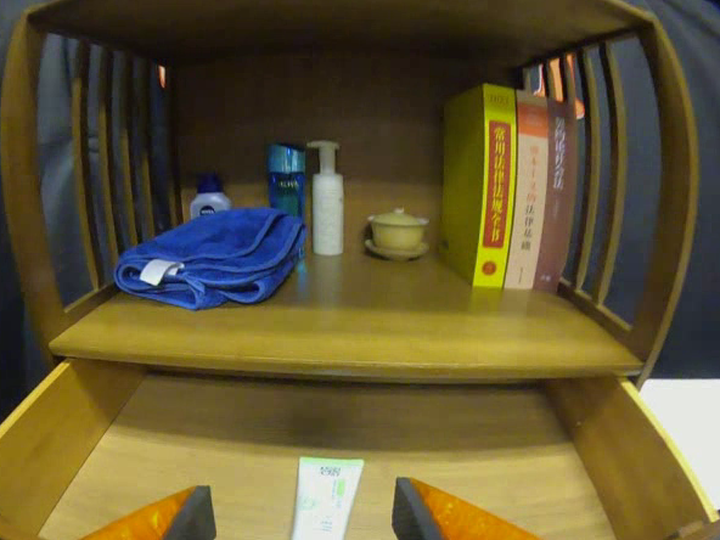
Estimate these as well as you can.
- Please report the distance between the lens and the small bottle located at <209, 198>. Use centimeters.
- The depth is 56.7 cm.
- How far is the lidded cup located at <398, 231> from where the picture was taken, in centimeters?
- It's roughly 53.4 cm from the lens.
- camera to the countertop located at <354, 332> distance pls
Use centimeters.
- About 32.9 cm from the camera.
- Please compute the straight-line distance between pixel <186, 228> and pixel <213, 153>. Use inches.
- I get 9.6 in.
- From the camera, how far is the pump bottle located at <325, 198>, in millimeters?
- About 565 mm.
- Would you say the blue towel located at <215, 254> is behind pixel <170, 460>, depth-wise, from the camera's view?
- yes
